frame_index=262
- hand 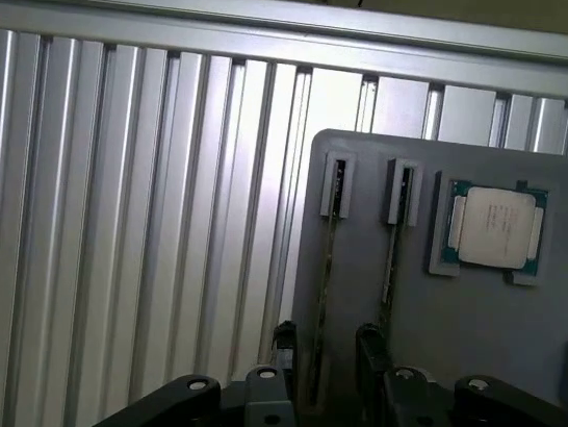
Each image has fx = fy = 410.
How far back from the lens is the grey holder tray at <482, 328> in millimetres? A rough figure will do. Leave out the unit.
234
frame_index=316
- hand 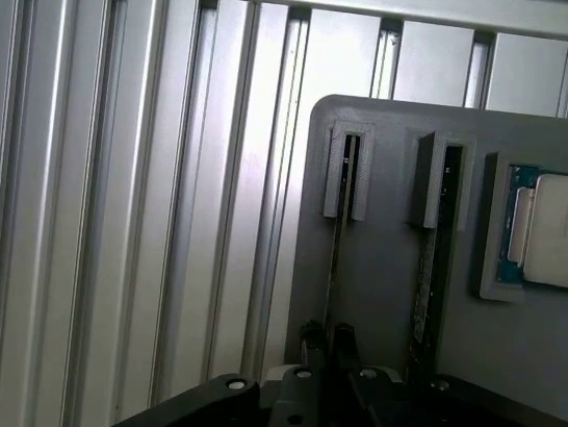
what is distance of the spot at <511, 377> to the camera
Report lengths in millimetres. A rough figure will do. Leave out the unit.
166
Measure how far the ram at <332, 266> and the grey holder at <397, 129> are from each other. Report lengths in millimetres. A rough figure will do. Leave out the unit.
62
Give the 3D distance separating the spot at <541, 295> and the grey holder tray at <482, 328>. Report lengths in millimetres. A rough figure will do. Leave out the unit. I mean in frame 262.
39
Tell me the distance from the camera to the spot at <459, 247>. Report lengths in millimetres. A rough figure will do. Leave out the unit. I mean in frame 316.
165
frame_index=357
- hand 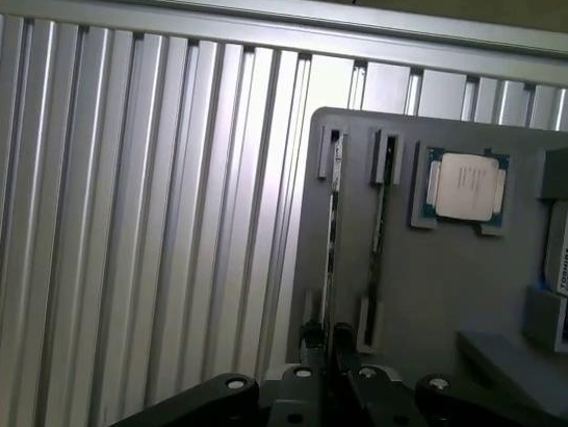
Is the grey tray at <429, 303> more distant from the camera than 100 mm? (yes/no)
yes
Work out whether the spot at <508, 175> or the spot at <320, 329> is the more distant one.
spot at <508, 175>
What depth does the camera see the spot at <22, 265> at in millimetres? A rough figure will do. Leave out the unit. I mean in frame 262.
259
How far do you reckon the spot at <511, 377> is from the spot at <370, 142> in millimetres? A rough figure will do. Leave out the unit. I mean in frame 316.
115
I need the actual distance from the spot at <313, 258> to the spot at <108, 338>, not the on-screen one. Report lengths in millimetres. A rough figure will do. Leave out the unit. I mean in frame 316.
99
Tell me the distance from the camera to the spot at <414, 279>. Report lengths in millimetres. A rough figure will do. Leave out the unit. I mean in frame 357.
278
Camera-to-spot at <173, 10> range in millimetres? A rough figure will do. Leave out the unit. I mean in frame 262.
246
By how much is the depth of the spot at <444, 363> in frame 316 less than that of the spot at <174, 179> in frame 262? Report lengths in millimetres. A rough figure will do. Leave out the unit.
84
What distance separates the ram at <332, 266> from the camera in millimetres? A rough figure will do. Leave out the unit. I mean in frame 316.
167
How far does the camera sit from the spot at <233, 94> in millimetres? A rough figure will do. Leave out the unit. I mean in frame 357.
292
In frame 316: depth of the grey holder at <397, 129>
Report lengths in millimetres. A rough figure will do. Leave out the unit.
166
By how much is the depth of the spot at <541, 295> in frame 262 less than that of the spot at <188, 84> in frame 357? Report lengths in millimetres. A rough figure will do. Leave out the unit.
63
